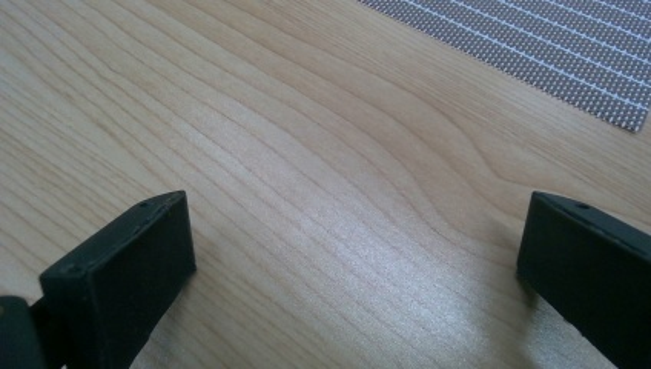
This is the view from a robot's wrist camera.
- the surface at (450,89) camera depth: 4.9 inches
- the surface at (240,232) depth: 4.0 inches
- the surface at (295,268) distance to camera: 3.8 inches
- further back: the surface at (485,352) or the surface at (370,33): the surface at (370,33)
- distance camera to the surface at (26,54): 5.3 inches
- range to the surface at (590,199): 4.1 inches
